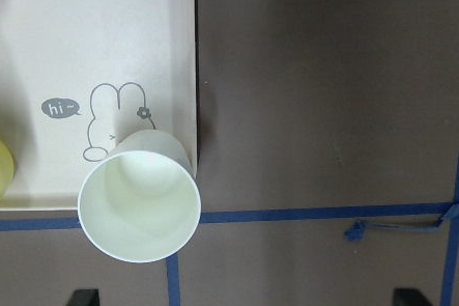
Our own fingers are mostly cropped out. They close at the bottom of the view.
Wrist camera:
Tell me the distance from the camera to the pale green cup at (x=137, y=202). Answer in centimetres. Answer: 37.1
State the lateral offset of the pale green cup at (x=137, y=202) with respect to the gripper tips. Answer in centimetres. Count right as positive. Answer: -7.2
